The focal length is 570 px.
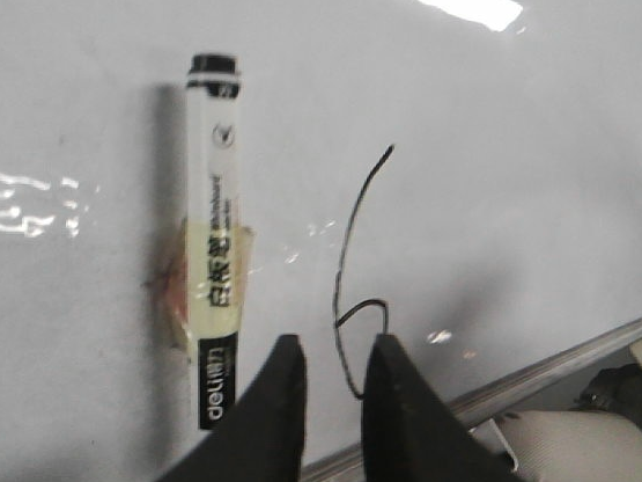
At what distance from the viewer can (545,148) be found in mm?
339

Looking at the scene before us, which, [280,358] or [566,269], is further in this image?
[566,269]

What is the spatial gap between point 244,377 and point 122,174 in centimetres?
8.4

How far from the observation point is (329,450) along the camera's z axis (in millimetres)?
244

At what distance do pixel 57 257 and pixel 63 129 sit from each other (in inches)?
1.34

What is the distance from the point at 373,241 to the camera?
240mm

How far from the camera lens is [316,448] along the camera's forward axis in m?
0.238

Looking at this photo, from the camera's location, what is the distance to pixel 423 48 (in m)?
0.241

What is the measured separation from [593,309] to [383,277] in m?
0.271

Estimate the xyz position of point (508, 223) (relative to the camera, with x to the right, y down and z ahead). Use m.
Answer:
(0.106, -0.010, 0.319)

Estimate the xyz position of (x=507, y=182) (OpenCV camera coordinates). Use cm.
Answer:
(10.3, -3.2, 31.1)

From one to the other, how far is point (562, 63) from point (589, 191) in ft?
0.335

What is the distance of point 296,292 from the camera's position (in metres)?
0.216

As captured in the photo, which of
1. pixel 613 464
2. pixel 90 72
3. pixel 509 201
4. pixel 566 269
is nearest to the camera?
pixel 90 72

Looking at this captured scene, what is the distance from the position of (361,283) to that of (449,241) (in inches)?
2.50

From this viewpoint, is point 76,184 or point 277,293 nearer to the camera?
point 76,184

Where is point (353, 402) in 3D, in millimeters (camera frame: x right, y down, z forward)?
(14, 69, 249)

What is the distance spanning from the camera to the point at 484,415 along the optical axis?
343 millimetres

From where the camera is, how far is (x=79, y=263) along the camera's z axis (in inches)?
6.28

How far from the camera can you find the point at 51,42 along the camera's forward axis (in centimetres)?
14.5

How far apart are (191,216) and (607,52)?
34.5 cm

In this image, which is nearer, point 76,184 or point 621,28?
point 76,184

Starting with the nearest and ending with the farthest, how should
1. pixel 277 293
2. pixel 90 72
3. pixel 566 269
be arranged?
pixel 90 72 < pixel 277 293 < pixel 566 269
